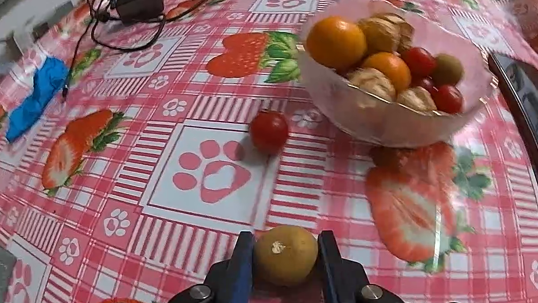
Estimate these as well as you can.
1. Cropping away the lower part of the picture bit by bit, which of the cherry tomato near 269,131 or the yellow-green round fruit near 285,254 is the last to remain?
the cherry tomato
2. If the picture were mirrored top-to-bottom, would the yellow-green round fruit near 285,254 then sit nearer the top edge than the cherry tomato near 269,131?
yes
